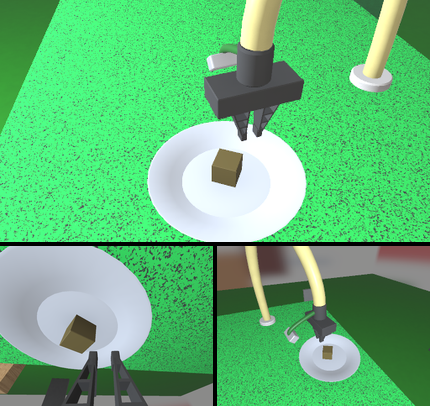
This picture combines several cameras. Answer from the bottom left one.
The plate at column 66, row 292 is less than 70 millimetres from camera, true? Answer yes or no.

no

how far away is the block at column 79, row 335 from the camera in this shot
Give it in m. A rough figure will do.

Roughly 0.13 metres from the viewpoint.

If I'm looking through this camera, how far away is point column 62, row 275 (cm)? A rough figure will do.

11 centimetres.

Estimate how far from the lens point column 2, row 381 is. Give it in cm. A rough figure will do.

Its depth is about 115 centimetres.

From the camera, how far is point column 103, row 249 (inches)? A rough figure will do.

Looks like 4 inches.

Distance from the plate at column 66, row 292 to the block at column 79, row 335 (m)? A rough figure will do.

Somewhere around 0.06 metres.

